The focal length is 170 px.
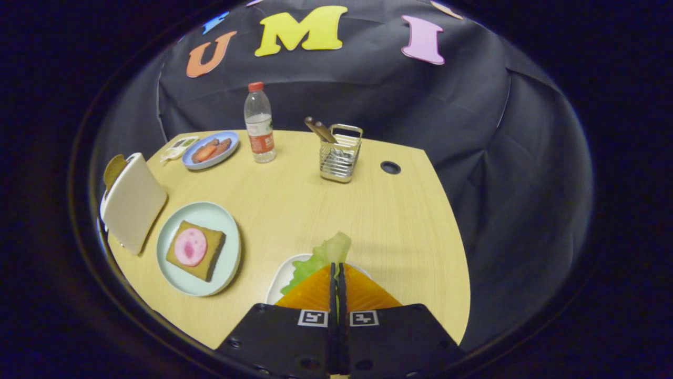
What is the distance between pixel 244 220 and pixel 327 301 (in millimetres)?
256

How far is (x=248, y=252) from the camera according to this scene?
224 mm

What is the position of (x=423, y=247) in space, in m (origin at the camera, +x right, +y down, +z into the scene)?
(0.147, 0.112, 0.264)

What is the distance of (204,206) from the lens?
0.820 feet

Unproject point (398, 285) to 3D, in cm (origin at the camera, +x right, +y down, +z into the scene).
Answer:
(8.5, 15.7, 20.6)

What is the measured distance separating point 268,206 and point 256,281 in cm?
16.7

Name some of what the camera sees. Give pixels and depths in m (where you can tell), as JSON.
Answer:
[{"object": "light blue-green plate", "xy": [230, 227], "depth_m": 0.236}, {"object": "blue plate", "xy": [210, 150], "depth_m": 0.381}, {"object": "water bottle", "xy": [259, 125]}, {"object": "wooden table", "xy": [389, 231], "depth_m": 0.289}, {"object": "white tray", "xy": [279, 278], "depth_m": 0.200}, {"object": "cream toaster", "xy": [132, 202]}]

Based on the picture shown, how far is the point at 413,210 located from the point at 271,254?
11.34 inches

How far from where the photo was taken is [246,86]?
0.478m

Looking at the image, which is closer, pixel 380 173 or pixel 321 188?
pixel 321 188

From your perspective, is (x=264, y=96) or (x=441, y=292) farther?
(x=264, y=96)

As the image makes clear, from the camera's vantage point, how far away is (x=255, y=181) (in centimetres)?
35.4

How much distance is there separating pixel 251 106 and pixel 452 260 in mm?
538

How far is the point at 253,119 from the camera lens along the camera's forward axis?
0.992ft

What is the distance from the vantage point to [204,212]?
25.0 centimetres

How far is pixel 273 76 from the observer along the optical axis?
0.465 metres

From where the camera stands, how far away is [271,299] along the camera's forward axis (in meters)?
0.172

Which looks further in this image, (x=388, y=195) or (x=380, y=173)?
(x=380, y=173)
